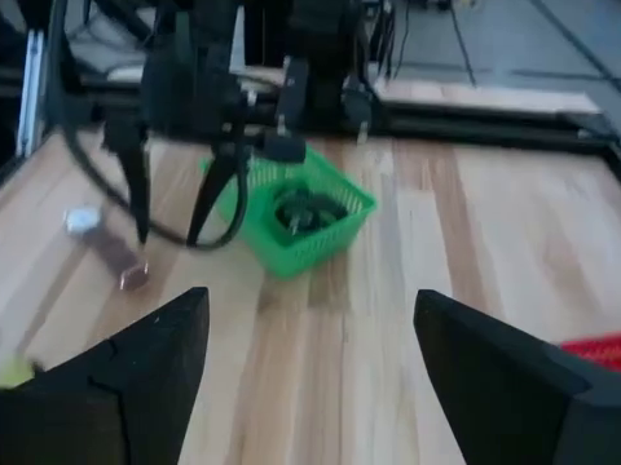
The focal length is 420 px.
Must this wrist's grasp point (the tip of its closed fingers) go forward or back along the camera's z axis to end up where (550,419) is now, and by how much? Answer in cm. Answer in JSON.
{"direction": "back", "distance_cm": 4.5}

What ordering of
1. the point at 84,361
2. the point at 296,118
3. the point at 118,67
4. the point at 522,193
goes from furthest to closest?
the point at 118,67
the point at 296,118
the point at 522,193
the point at 84,361

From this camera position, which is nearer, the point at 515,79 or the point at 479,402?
the point at 479,402

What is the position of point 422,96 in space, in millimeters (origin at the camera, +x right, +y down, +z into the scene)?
(172, -212, 671)

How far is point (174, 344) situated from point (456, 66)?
3274 millimetres

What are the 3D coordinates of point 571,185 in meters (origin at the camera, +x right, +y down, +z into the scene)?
(0.312, -0.057, 0.533)

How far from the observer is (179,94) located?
264 millimetres

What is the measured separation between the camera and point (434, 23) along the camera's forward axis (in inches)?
140.26

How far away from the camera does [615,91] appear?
2.808m

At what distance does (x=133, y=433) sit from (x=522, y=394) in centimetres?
6.2

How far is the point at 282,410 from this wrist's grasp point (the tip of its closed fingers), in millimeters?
228

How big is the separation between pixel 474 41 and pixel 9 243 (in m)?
3.598

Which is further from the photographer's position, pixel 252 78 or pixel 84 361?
pixel 252 78

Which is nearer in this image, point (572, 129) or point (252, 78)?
point (572, 129)

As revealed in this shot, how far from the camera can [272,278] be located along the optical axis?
0.395 metres

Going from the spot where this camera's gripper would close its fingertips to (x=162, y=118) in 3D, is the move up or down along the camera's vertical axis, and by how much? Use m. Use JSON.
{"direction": "up", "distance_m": 0.096}

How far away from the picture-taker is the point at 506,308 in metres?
0.392

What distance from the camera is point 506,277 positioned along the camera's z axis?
1.373 ft

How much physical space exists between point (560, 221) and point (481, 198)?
84 mm

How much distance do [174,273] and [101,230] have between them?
0.305ft

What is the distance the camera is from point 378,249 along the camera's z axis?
1.417 ft

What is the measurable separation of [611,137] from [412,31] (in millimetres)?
3213

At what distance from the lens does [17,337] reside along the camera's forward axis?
326mm

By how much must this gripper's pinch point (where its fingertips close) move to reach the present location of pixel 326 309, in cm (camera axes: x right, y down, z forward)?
(1.3, 4.9, 26.5)

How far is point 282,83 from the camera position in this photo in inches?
25.92

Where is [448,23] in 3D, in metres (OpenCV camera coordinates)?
(1.127, -1.724, 3.569)

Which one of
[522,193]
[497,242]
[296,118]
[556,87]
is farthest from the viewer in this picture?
[556,87]
